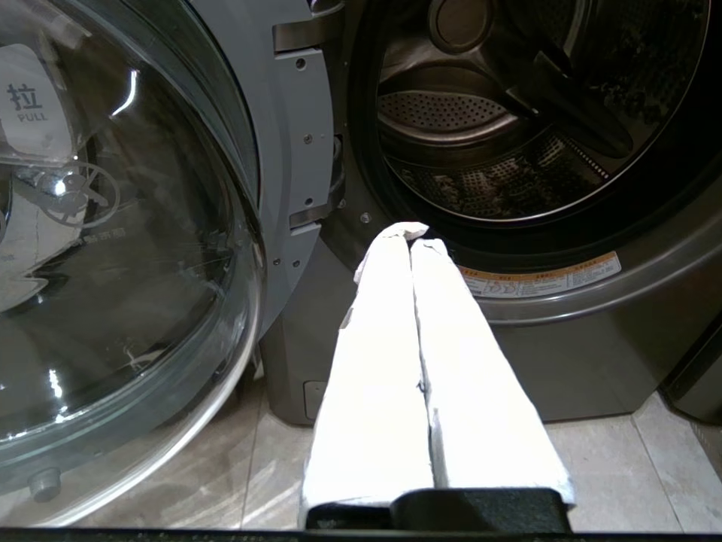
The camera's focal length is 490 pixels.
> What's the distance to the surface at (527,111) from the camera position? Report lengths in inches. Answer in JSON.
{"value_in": 41.0}
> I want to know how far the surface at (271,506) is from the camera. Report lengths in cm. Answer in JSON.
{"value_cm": 74.5}
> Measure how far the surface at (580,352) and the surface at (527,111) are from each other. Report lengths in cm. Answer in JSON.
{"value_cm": 56.3}
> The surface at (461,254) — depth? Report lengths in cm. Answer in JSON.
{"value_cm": 61.4}
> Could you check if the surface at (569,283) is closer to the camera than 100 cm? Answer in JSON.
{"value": true}
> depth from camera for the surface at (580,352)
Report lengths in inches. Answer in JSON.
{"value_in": 28.3}
